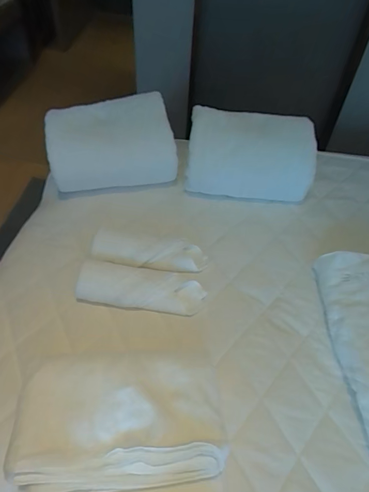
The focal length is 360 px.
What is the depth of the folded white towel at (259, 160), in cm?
83.7
